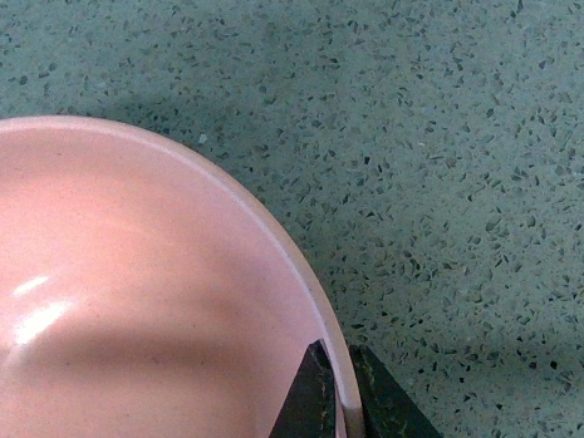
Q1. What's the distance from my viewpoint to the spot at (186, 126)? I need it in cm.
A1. 16.7 centimeters

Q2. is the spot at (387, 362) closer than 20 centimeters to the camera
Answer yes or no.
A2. yes

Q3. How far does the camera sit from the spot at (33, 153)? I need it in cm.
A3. 10.3 centimeters

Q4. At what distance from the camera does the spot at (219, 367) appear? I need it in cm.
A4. 13.2 centimeters

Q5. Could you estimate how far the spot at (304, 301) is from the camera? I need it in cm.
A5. 8.9 centimeters

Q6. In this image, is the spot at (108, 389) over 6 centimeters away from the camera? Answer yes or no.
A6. yes

